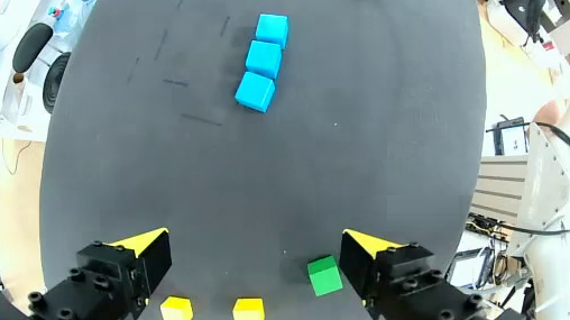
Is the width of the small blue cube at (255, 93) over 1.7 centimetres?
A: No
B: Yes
B

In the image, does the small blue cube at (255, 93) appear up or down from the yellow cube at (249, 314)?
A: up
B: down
A

